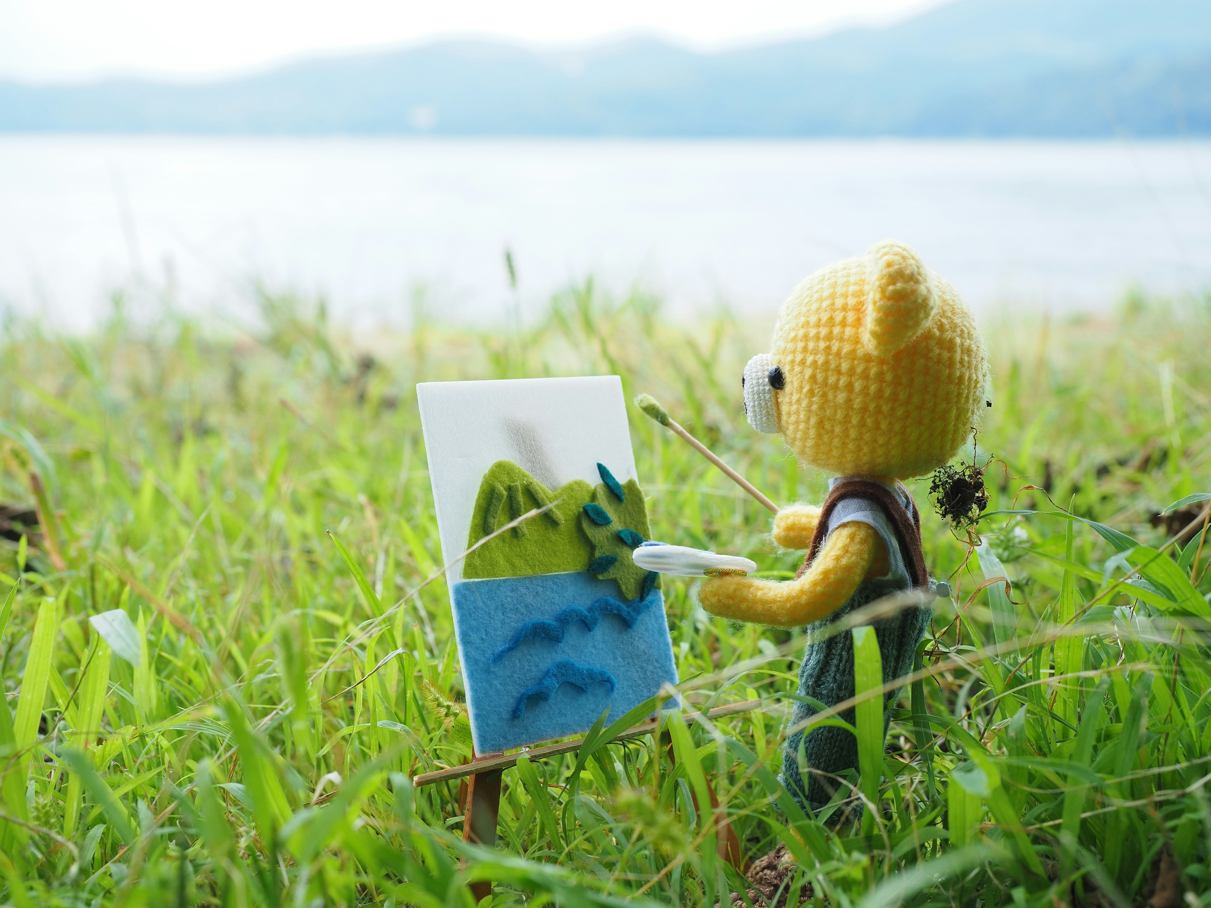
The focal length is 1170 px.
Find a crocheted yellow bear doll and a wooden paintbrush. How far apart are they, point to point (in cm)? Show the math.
Crocheted yellow bear doll: pixel (868, 430), depth ≈ 31.4 cm
Wooden paintbrush: pixel (701, 448), depth ≈ 33.9 cm
Gap across the image ≈ 4.3 cm
Depth gap = 33.9 - 31.4 = 2.5 cm
Total distance = sqrt(gap across the image^2 + depth gap^2) = sqrt(4.3^2 + 2.5^2) = 5.0 cm
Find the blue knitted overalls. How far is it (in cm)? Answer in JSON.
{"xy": [839, 648], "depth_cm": 32.8}
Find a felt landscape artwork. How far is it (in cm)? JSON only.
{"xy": [544, 564], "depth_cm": 34.4}
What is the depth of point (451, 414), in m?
0.340
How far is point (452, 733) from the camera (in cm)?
35.4
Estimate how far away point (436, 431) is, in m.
0.336
